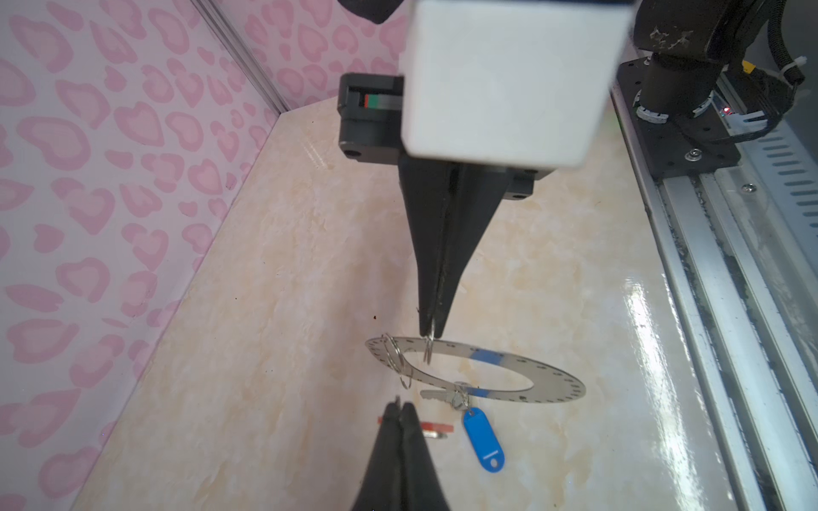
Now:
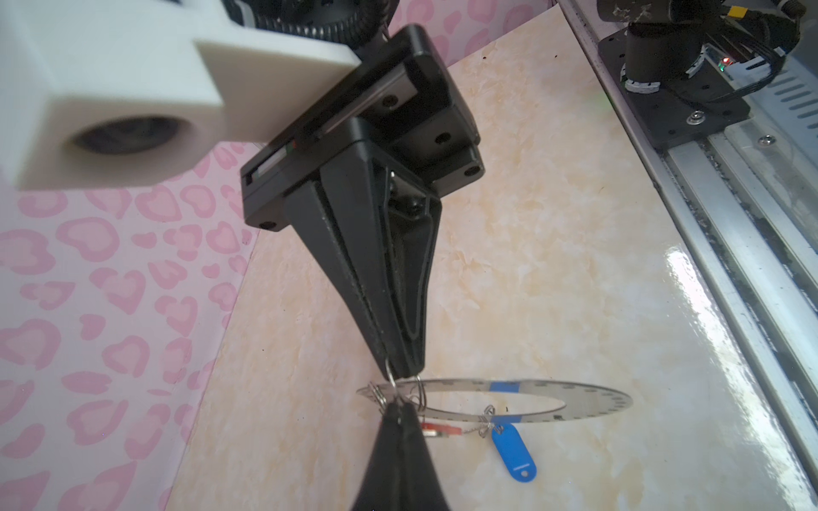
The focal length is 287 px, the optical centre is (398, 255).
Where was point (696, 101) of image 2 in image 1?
[696, 140]
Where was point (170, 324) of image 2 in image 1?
[136, 254]
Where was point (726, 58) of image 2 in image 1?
[727, 107]
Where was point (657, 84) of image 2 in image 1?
[665, 117]
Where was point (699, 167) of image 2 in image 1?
[687, 201]
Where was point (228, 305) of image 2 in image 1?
[202, 248]
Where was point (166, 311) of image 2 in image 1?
[133, 240]
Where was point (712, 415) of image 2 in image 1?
[659, 416]
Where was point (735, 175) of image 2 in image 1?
[716, 213]
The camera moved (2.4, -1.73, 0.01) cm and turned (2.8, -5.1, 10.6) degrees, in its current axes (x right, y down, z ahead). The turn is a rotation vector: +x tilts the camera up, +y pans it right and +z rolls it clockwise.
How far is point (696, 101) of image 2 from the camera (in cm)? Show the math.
Match in image 1: (696, 140)
Lens distortion: small, but non-square pixels can throw off triangulation
Estimated depth ~ 28.4 cm
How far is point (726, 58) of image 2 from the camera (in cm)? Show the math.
Match in image 1: (727, 107)
Lens distortion: small, but non-square pixels can throw off triangulation
Estimated depth ~ 29.7 cm
